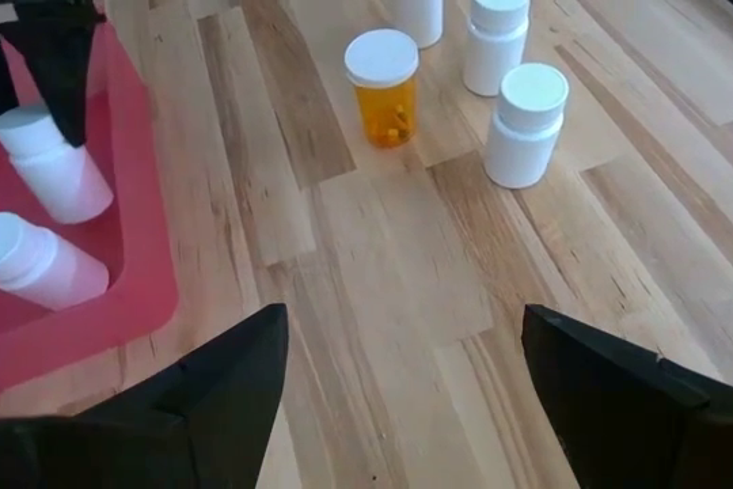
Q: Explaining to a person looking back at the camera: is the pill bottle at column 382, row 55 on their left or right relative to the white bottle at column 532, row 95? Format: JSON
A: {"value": "right"}
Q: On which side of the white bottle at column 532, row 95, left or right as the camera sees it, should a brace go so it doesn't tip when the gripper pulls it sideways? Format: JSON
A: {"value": "left"}
